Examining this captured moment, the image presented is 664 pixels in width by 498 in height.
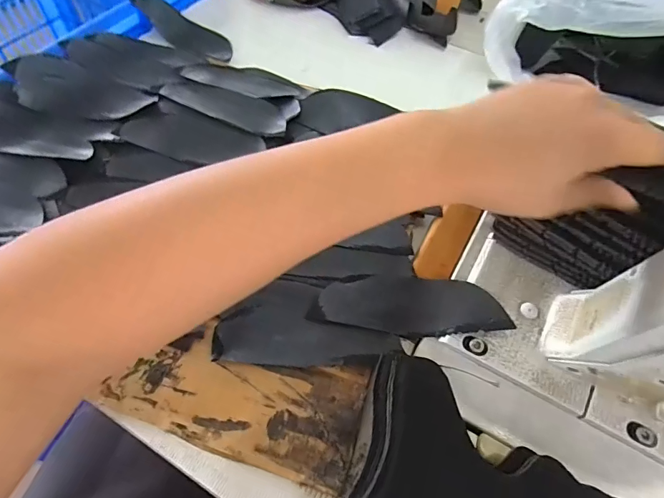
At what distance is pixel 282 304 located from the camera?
0.310 metres

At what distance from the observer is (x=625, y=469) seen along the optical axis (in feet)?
0.869

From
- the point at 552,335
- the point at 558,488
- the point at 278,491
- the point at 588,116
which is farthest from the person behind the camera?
the point at 552,335

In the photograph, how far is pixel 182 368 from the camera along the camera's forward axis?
0.284 meters

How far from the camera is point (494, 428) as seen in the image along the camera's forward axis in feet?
0.886

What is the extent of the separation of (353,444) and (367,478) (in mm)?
28

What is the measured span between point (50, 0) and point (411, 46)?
0.761 metres

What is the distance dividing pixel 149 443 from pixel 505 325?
0.811 ft

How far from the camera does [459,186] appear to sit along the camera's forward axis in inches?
7.96

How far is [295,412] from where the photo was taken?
0.271m

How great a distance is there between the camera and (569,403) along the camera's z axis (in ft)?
0.900

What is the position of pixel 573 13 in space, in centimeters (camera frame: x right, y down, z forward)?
(22.5, -21.9, 38.7)

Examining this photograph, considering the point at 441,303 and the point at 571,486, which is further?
the point at 441,303

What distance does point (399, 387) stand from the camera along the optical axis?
254 millimetres

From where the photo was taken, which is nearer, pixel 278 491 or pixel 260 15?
pixel 278 491

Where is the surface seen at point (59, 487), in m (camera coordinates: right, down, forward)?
(-0.258, 0.226, 0.395)

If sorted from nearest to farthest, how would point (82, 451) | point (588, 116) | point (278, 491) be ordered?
1. point (588, 116)
2. point (278, 491)
3. point (82, 451)

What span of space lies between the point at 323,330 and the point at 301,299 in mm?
29

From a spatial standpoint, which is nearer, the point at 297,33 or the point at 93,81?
the point at 93,81

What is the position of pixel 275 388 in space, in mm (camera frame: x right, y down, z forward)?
(-37, 94, 279)

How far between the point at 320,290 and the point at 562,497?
192 millimetres

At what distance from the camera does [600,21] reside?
0.380m

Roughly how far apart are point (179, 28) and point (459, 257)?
432 millimetres
